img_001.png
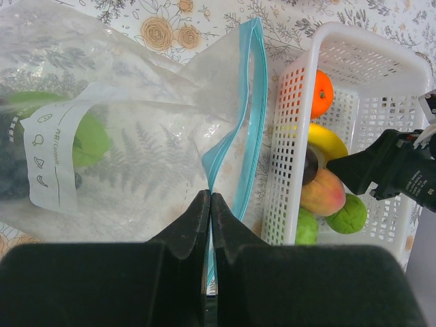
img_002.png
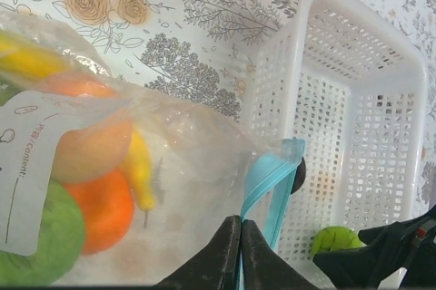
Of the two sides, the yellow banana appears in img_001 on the right.
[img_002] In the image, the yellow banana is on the left.
